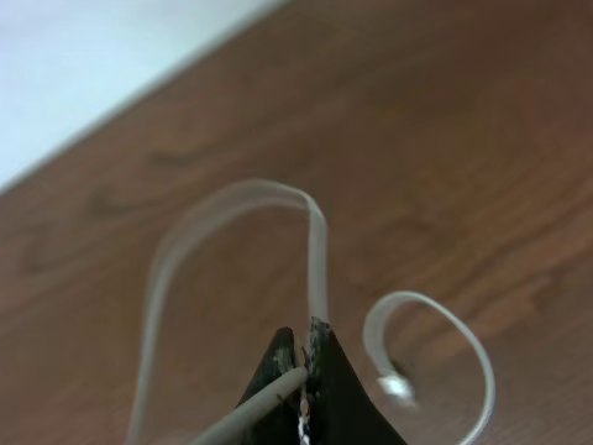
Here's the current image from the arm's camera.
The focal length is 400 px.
### depth check: pixel column 75, row 193 beyond pixel column 583, row 260?
yes

### Distance from camera to pixel column 551, row 335: does it exceed 400 mm?
no

### Say whether pixel column 150, row 345 sits closer to the lens than pixel column 578, row 287 does.
no

